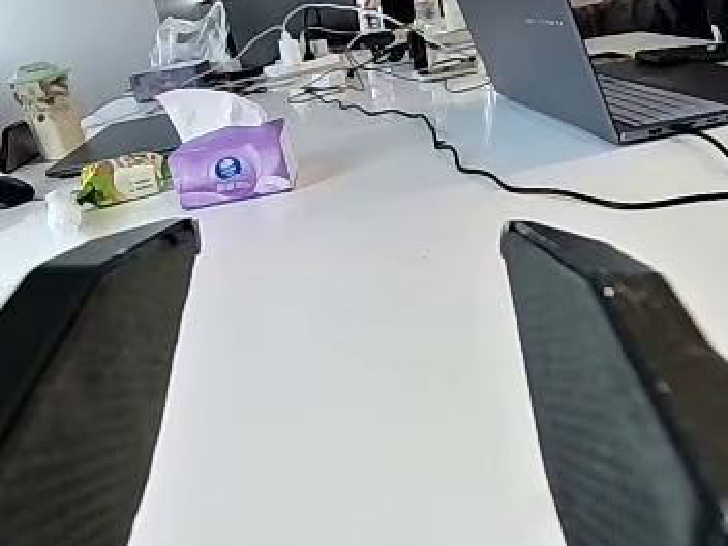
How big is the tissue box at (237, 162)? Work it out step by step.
Physical span ≈ 12.7 cm
Opposite edges: (173, 175), (291, 153)
Apparent span = √((291 - 173)² + (175 - 153)²) = 120 px
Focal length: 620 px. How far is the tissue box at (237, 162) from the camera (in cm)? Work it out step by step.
Depth = focal length · physical span / apparent span = 620 · 12.7 / 120 = 65.6 cm
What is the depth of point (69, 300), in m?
0.07
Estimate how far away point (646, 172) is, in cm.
53.7
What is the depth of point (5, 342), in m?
0.06
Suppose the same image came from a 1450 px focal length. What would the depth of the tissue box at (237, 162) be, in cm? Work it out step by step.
Depth = focal length · physical span / apparent span = 1450 · 12.7 / 120 = 153.5 cm
